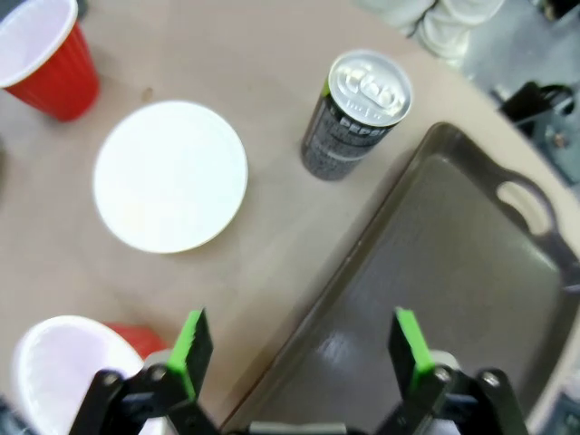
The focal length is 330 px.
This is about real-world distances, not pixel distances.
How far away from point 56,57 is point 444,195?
35.4 cm

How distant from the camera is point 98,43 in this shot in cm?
28.1

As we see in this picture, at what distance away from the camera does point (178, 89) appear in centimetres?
28.1

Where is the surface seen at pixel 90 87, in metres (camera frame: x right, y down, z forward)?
(-0.190, -0.129, 0.250)

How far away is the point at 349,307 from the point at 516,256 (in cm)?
19.2

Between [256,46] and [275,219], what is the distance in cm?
17.9

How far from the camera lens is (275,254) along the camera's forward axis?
0.266 meters

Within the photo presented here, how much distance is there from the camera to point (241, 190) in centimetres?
22.0

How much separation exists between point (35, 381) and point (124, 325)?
103 millimetres

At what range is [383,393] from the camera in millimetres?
254

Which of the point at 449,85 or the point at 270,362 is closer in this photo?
the point at 270,362

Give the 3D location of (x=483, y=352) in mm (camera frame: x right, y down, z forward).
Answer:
(190, 127, 268)

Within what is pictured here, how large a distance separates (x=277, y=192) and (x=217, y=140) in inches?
2.89

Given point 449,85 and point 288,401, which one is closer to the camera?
point 288,401

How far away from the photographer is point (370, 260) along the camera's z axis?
0.271m

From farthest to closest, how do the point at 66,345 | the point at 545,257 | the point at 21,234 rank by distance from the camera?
the point at 545,257 → the point at 21,234 → the point at 66,345

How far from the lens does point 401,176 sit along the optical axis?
10.54 inches

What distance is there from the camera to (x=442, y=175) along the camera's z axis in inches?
11.53

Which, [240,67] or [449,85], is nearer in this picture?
[240,67]

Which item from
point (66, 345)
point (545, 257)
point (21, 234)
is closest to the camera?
point (66, 345)

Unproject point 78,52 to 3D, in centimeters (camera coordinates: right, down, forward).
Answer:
(-17.4, -14.1, 20.2)

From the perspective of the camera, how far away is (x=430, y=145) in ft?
0.921

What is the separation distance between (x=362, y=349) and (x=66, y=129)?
13.63 inches
